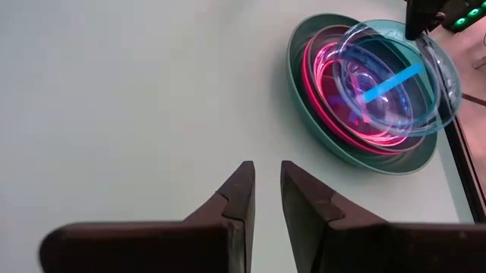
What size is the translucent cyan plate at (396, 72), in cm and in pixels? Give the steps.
True span ≈ 16.9 cm
Opposite edges: (336, 49), (457, 109)
Span in pixels = √((457 − 336)² + (109 − 49)²) = 135 px
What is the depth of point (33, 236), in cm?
18.8
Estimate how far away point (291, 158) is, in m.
0.296
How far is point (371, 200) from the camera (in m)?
0.312
